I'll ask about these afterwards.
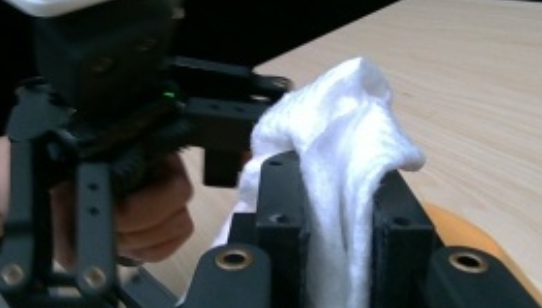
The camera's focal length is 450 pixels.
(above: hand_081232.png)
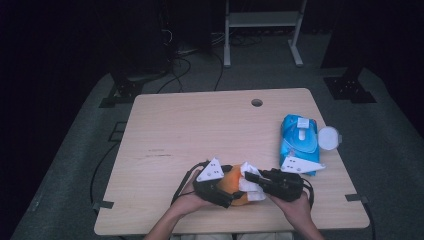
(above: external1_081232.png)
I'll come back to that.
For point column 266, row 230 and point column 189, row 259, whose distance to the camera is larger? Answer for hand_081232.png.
point column 189, row 259
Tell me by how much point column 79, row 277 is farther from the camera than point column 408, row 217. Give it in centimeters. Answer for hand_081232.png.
about 6 centimetres
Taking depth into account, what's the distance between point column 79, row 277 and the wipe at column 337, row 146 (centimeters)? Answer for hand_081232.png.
about 9 centimetres
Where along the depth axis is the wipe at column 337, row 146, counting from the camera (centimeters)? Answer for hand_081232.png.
about 9 centimetres
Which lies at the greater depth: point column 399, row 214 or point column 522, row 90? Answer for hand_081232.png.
point column 522, row 90
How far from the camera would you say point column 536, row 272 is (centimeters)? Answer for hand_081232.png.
about 24 centimetres
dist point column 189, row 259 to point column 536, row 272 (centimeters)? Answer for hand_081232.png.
about 21 centimetres
